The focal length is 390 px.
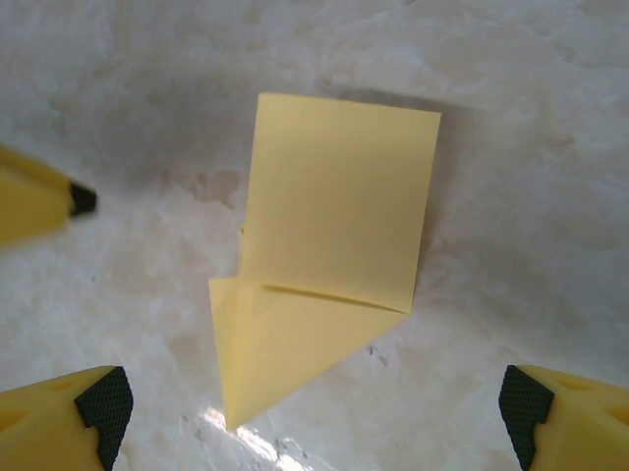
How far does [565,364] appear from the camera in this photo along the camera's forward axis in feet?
0.60

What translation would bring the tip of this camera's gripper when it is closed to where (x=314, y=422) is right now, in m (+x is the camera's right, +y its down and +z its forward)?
(-0.001, 0.069, 0.127)

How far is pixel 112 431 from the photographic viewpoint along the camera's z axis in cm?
8.7

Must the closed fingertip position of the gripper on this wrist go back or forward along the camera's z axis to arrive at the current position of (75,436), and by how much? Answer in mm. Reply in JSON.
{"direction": "back", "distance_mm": 19}

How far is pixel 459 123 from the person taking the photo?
23.1 centimetres

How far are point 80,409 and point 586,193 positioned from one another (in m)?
0.23

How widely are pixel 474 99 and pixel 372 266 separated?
0.394 ft

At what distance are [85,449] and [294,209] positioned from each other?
14.2 centimetres

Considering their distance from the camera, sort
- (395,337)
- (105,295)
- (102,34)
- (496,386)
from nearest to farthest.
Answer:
1. (496,386)
2. (395,337)
3. (105,295)
4. (102,34)

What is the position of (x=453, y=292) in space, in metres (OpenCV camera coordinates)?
(0.076, 0.029, 0.210)

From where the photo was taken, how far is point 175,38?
1.113ft

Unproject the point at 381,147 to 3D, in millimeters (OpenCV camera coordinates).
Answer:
(34, -46, 193)

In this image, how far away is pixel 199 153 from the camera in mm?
298

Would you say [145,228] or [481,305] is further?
[145,228]

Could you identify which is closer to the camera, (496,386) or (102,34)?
(496,386)

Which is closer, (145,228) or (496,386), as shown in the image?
(496,386)

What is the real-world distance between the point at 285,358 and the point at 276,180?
0.10 m

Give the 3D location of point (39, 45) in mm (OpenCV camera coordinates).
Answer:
(-298, -211, 415)

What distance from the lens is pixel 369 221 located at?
0.660ft

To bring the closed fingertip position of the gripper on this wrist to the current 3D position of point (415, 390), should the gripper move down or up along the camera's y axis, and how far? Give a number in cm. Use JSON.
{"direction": "down", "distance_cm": 4.5}

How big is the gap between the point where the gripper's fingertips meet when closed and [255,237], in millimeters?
123

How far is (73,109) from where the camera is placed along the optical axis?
36.8cm

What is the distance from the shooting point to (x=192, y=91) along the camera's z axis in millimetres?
316

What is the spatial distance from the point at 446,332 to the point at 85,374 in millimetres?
173

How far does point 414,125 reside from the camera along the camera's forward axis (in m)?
0.19

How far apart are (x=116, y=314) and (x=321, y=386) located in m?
0.17

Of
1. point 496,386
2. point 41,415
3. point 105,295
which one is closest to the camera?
point 41,415
